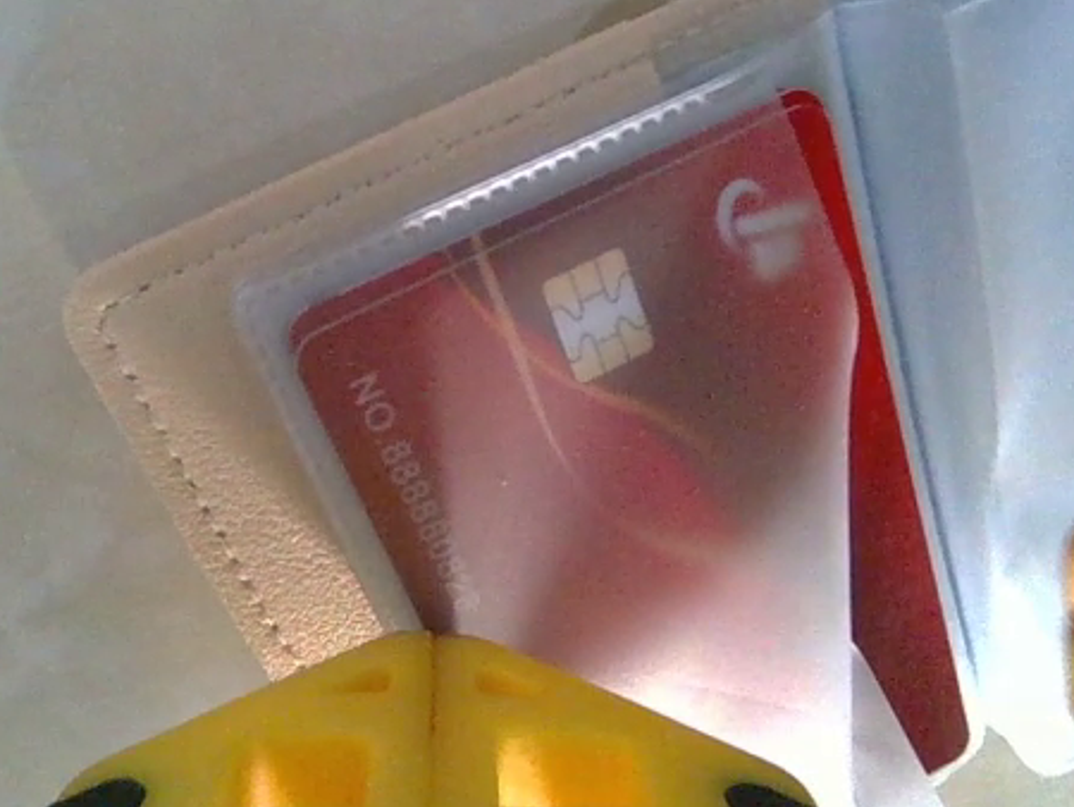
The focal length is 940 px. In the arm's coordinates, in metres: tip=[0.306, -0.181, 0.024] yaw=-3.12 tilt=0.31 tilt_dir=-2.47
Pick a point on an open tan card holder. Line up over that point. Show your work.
Open tan card holder: pixel (194, 457)
Spot straight below the gripper: (412, 633)
Offset right in the picture ≈ -0.022 m
Offset up in the picture ≈ 0.023 m
Picture right, in the arm's axes = (cos(yaw), sin(yaw)) = (cos(-3.12), sin(-3.12)) = (-1.000, -0.022)
Picture up, in the arm's axes = (-sin(yaw), cos(yaw)) = (0.022, -1.000)
Move = offset right × picture right + offset up × picture up = -0.022 × (-1.000, -0.022) + 0.023 × (0.022, -1.000) = (0.023, -0.023) m
New position = tip + move = (0.306, -0.181) + (0.023, -0.023) = (0.329, -0.204) m
Distance to move = √(0.023² + (-0.023)²) = 0.033 m
Lined up before moving (within 0.02 m)? 0.033 ≥ 0.02, so no
